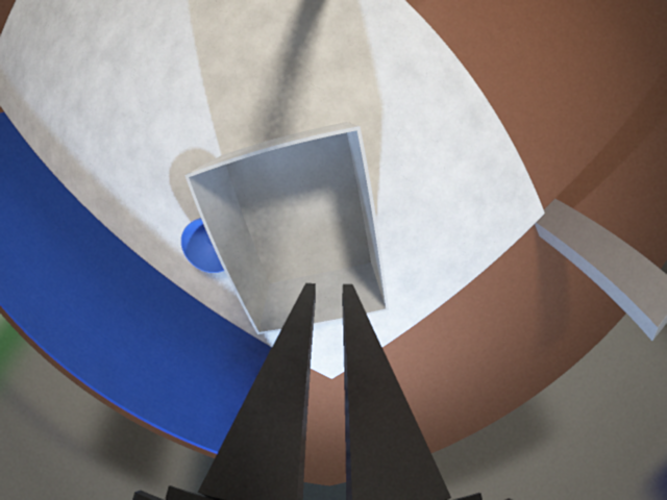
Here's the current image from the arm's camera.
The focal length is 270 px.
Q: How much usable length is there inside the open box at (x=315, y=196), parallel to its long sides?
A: 29.4 cm
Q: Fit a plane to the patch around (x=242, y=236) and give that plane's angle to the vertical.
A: 0 deg
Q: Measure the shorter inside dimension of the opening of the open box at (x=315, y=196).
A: 23.3 cm
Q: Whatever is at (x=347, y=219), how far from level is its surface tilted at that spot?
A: 0 deg
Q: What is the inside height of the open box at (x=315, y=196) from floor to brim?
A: 15.4 cm
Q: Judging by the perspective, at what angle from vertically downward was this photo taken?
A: 29 deg
